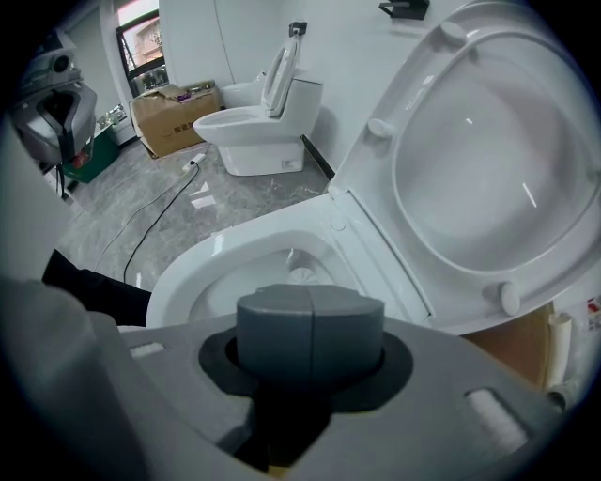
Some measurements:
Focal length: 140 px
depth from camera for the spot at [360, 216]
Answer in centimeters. Somewhere near 27.9cm.
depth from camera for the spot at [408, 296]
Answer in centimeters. Somewhere near 21.0cm.
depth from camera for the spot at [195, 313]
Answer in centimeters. Somewhere near 26.2cm.
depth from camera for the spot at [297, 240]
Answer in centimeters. Somewhere near 31.5cm.
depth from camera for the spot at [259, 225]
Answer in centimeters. Somewhere near 28.3cm.
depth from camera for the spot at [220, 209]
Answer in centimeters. Somewhere near 79.9cm.
